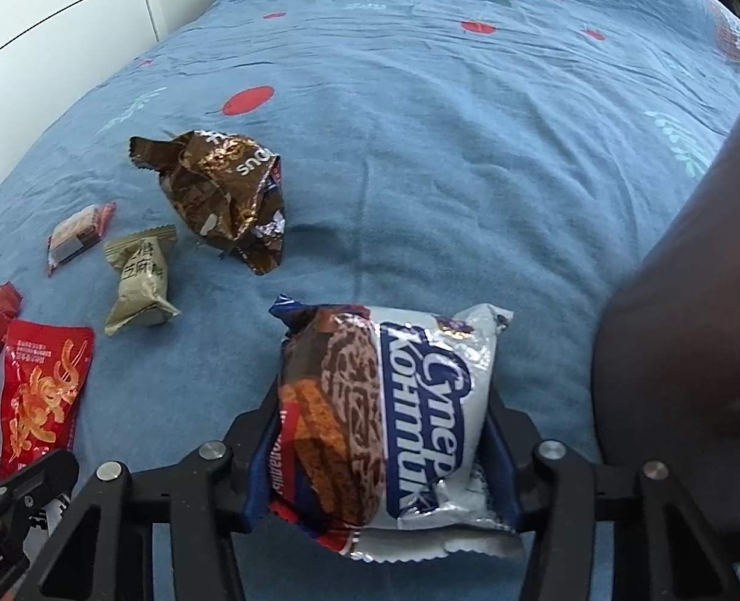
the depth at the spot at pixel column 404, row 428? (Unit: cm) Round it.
8cm
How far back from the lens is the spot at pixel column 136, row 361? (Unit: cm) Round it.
14cm
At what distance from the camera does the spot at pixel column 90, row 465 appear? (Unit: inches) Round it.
4in
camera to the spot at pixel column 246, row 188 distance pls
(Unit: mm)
147mm
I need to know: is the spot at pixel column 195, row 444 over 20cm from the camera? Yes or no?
no
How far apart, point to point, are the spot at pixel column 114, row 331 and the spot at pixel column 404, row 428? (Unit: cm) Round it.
13cm
